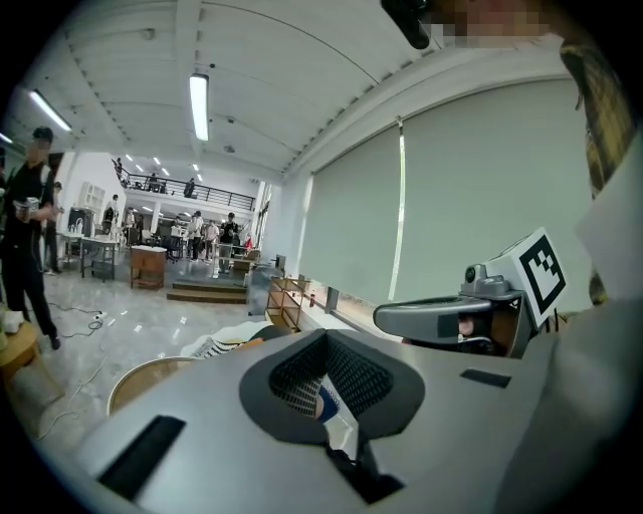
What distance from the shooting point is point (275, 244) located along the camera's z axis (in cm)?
315.4

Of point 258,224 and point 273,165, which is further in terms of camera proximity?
point 258,224

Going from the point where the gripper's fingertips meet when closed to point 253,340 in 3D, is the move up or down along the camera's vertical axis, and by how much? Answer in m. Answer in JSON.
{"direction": "down", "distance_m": 0.623}

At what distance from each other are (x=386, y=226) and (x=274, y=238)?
8.583 feet

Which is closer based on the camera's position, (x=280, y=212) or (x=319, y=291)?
(x=319, y=291)

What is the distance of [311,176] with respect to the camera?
256.8 cm

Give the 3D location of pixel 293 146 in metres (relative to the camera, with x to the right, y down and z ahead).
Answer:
(-0.483, -1.886, 2.246)

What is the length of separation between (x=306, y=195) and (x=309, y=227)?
0.645m

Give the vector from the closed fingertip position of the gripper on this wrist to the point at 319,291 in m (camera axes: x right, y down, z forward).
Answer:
(-0.040, 0.508, 2.214)

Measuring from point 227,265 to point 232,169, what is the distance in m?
2.361

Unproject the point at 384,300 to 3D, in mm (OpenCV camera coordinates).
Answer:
(501, 363, 1145)

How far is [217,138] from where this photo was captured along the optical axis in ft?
6.398

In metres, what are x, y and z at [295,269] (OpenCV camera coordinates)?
(-0.444, 0.235, 2.536)

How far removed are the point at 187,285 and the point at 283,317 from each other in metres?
1.934

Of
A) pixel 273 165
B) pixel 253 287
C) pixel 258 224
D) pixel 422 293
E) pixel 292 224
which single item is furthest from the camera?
pixel 258 224

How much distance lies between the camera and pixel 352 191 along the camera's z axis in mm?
1648

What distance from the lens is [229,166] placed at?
8.624 feet

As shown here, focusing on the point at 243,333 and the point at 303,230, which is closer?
the point at 243,333

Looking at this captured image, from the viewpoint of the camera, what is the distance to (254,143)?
2.178 m

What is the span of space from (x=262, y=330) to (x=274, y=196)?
3.699 m

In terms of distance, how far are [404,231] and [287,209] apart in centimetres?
231.0

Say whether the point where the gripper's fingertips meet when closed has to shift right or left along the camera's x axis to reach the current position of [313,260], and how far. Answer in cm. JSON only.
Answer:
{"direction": "left", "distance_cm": 12.3}

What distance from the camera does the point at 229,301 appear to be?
7.909 ft

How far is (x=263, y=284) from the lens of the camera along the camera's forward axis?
2.187 meters

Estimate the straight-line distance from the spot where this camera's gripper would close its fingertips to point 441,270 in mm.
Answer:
1051

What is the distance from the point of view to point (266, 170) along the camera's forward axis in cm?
306.6

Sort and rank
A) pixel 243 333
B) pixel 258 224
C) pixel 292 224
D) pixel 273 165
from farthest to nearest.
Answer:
pixel 258 224
pixel 273 165
pixel 292 224
pixel 243 333
